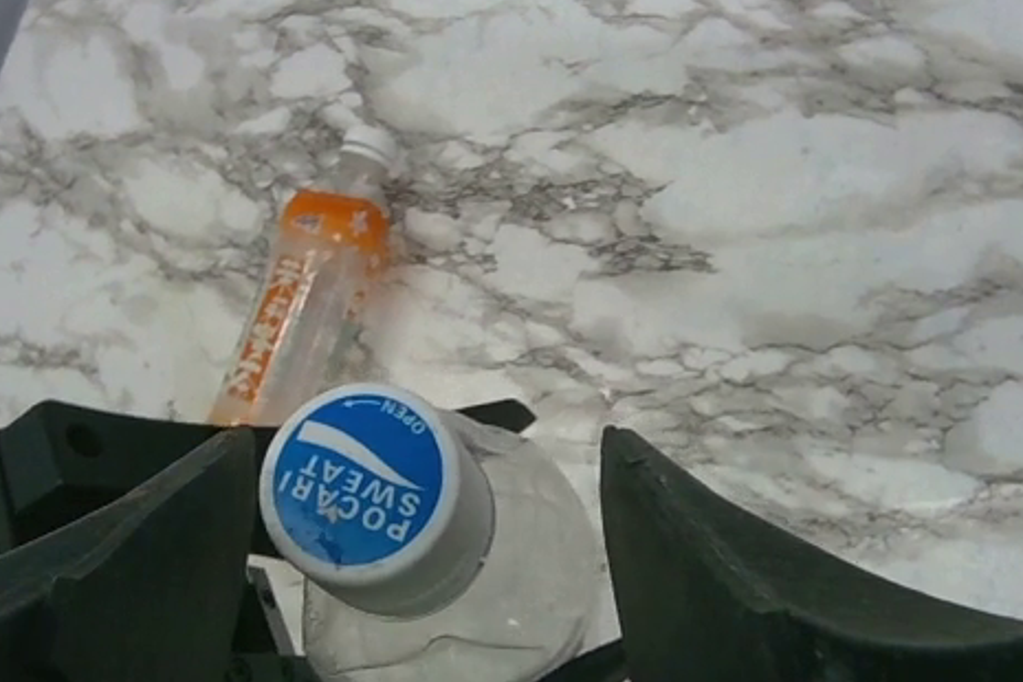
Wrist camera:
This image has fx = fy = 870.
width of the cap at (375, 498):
3.7 centimetres.
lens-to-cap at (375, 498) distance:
12.0 centimetres.
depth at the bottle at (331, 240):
47.0 centimetres.
